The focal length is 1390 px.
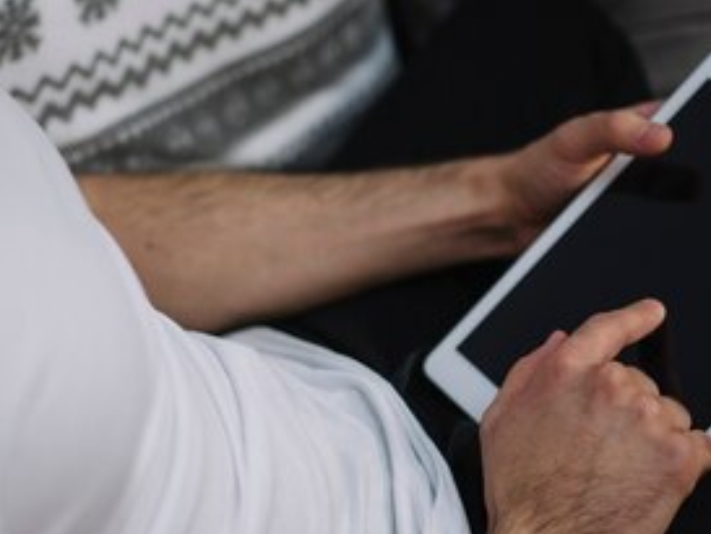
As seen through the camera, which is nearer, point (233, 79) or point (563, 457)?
point (563, 457)

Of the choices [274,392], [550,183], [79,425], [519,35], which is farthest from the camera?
[519,35]

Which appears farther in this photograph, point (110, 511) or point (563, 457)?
point (563, 457)

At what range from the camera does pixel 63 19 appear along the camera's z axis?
3.23 feet

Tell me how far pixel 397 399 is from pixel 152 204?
238 millimetres

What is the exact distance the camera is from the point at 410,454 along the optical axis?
2.78ft

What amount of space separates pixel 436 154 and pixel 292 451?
1.36 feet

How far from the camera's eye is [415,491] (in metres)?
0.82

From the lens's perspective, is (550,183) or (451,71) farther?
(451,71)

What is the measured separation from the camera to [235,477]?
2.34 ft

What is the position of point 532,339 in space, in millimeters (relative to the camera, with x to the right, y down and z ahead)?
(116, 48, 922)

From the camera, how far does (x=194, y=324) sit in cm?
99

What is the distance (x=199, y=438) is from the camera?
0.69 m

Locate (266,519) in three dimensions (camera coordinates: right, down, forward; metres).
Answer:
(-0.05, 0.13, 0.71)

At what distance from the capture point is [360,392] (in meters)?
0.88

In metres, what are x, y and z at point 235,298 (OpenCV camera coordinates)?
(-0.09, 0.02, 0.99)

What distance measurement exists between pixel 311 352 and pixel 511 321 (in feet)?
0.45

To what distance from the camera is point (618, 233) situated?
934mm

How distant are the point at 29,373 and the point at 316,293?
1.52 feet

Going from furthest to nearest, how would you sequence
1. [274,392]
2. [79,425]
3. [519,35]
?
[519,35] → [274,392] → [79,425]

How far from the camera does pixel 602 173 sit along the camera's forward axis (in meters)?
0.96

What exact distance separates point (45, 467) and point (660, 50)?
848 mm

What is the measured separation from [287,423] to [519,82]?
46 centimetres
